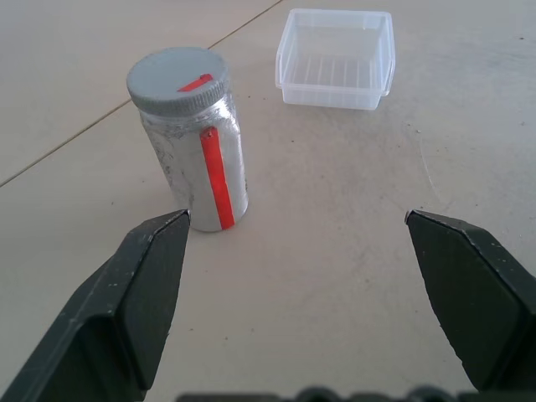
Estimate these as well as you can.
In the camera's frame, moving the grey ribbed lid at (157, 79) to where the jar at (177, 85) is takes 1.1 centimeters to the right, 0.4 centimeters down and 0.3 centimeters back.
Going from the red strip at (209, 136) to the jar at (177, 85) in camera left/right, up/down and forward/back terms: 1.3 centimeters to the left, 2.1 centimeters up and 1.5 centimeters back.
